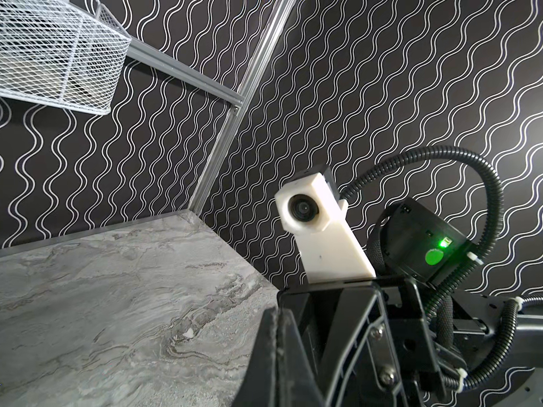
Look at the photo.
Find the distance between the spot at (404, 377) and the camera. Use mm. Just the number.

134

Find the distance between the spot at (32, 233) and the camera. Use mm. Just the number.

474

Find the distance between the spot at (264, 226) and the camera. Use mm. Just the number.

755

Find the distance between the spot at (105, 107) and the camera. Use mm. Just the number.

320

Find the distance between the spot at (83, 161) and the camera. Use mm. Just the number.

476

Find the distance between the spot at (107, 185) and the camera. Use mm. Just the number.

546

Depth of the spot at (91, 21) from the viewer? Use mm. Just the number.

262

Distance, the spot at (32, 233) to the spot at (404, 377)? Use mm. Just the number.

648

